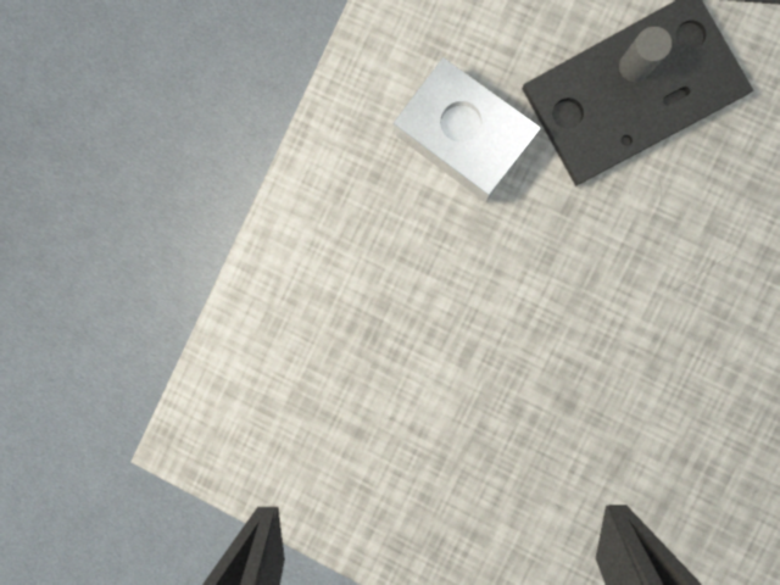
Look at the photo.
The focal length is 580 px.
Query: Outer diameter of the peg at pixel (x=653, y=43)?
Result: 0.022 m
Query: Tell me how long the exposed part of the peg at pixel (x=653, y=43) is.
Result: 0.036 m
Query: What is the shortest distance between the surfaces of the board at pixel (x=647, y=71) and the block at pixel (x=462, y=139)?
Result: 0.010 m
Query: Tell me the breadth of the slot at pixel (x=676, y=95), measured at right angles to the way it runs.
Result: 0.007 m
